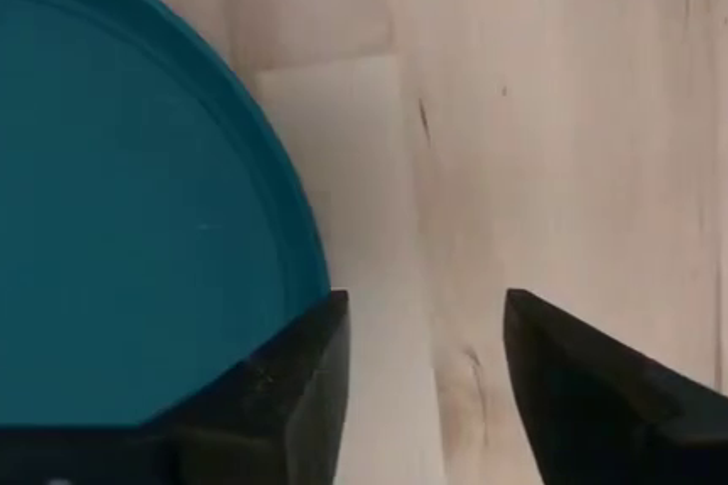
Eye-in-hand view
Forward gap along the approach axis between gripper tips and the blue plate @ [83, 247]?
5.0 cm
I'm aiming for the blue plate @ [83, 247]: left or right from here?
left
